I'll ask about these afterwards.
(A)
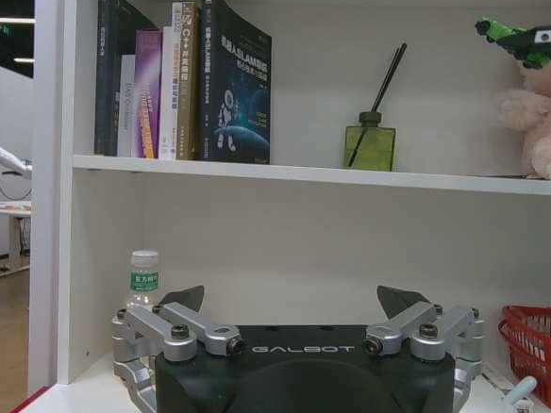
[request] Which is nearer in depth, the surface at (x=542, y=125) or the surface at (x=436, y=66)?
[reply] The surface at (x=542, y=125), I think.
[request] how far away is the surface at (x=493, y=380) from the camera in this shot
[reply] 57.9 cm from the camera.
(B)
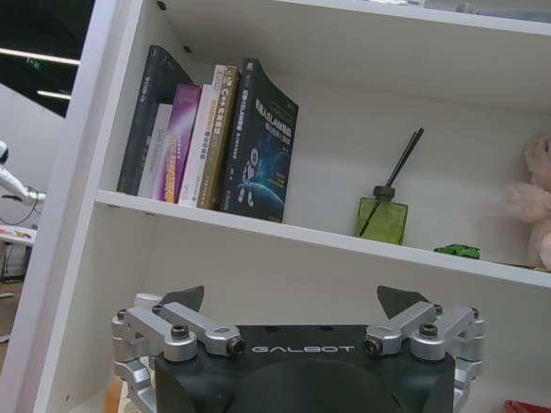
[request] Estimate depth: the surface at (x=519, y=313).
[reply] It's 68.1 cm away.
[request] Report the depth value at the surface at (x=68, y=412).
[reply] The camera is 54.6 cm from the surface at (x=68, y=412).
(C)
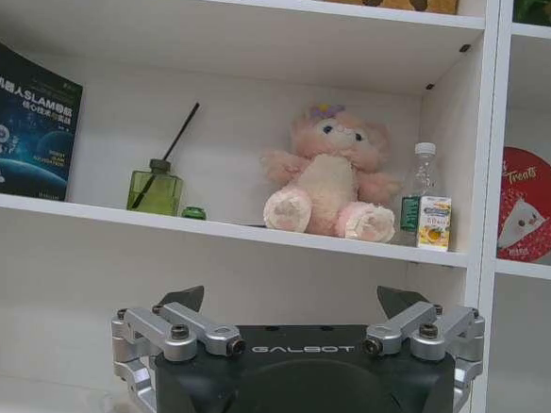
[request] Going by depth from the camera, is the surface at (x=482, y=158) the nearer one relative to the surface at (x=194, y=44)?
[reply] yes
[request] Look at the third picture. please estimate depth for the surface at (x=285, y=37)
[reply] About 59.8 cm.
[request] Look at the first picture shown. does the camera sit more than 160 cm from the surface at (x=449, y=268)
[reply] no
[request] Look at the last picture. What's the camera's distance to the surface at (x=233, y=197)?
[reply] Close to 73.4 cm.
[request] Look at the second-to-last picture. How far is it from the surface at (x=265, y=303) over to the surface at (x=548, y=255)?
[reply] About 46.8 cm, straight-line.
